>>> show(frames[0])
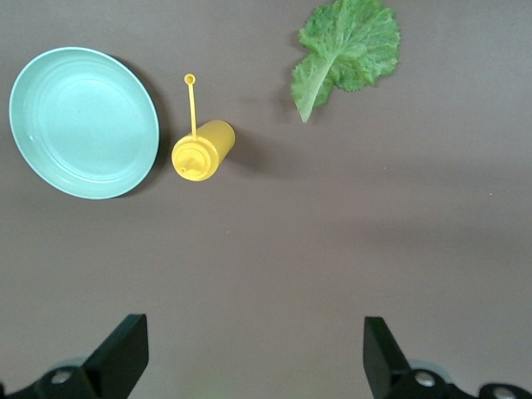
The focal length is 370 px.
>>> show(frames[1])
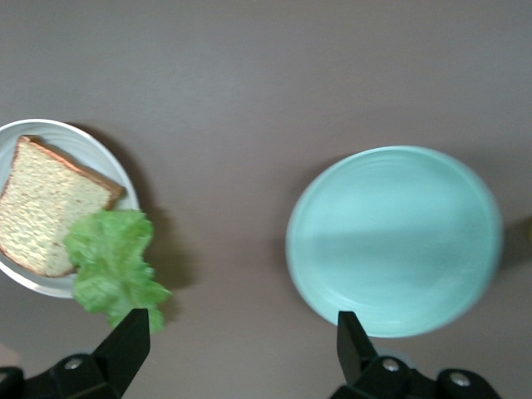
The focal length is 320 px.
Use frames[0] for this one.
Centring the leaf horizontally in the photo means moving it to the left.
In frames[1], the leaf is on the left.
